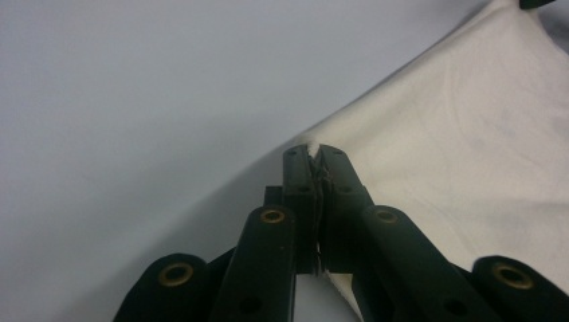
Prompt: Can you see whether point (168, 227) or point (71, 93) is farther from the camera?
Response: point (71, 93)

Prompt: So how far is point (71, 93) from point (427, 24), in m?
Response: 0.249

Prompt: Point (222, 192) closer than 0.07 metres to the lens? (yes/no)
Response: No.

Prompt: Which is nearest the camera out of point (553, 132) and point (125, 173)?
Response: point (125, 173)

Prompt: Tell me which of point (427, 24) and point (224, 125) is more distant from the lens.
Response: point (427, 24)

